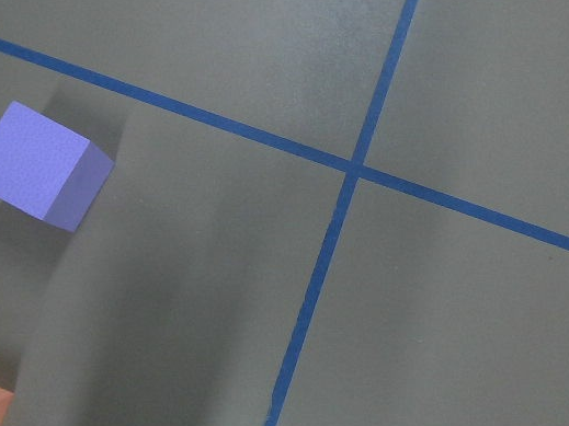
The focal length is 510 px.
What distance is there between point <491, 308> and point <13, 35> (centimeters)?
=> 43.3 centimetres
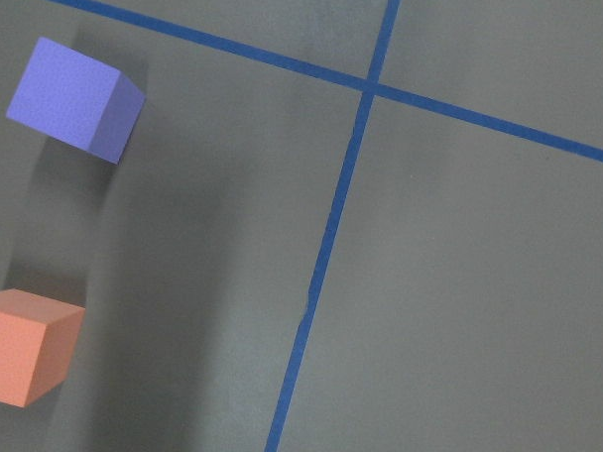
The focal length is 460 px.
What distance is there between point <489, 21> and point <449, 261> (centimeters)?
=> 20.9 centimetres
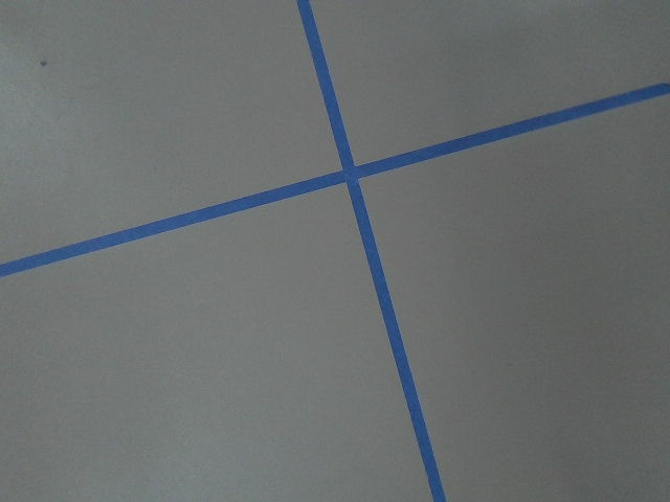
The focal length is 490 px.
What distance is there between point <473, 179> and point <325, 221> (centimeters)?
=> 12.5 centimetres
